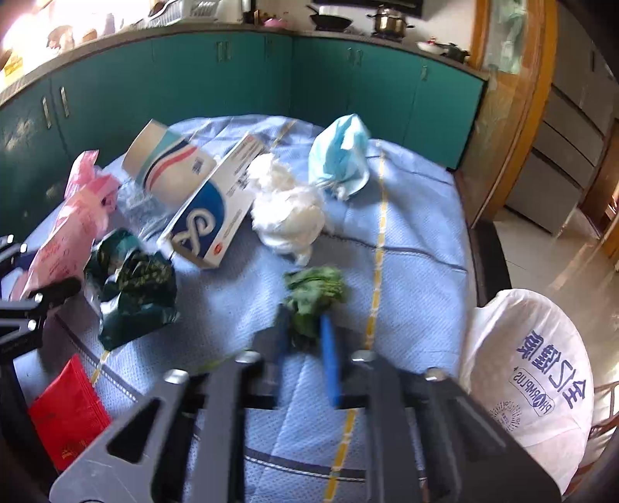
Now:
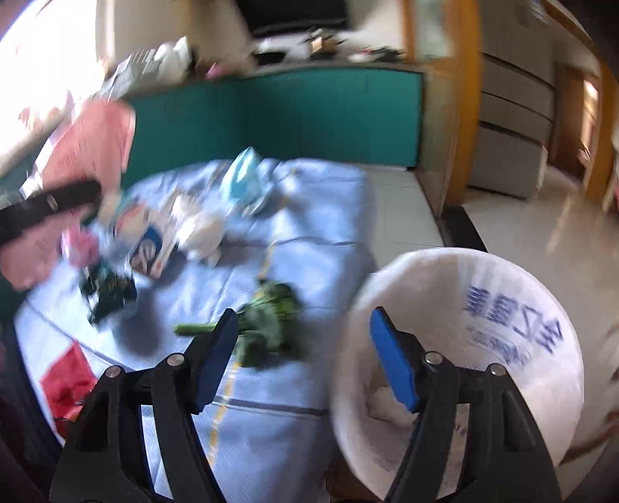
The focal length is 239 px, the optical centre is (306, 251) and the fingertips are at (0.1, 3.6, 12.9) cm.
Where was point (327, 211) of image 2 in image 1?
[434, 218]
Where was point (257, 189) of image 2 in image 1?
[361, 167]
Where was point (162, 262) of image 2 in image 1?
[223, 246]
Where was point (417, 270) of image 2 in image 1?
[507, 311]
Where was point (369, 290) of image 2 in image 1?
[479, 331]
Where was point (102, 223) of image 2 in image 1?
[130, 167]
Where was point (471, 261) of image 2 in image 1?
[542, 308]
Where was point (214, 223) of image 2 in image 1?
[315, 206]
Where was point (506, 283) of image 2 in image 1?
[558, 335]
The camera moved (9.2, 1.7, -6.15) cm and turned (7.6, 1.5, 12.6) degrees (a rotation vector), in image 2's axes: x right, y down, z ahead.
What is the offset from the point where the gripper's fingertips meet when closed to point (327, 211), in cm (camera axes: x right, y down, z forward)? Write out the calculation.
Match in image 1: (434, 218)
Lens distortion: too large to triangulate
Depth by eye ≈ 28.7 cm
Right of the camera = (x − centre x) × depth ÷ focal length = (327 − 306) × 28.7 ÷ 239 = 2.5 cm
Down from the camera = (y − centre y) × depth ÷ focal length = (211 − 251) × 28.7 ÷ 239 = -4.8 cm
Offset = (right, down, depth) − fingertips = (2.5, -4.8, 28.7) − (0.1, 3.6, 12.9) = (2.4, -8.4, 15.8) cm
Between the fingers? no
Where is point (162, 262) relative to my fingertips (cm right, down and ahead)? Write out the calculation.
Match in image 1: (223, 246)
Lens distortion: too large to triangulate
Depth by eye ≈ 21.9 cm
Right of the camera ≈ -15.2 cm
Down from the camera ≈ 1.3 cm
Offset = (right, down, depth) − fingertips = (-15.2, 1.3, 21.9) − (0.1, 3.6, 12.9) = (-15.3, -2.3, 9.0) cm
Between the fingers? no
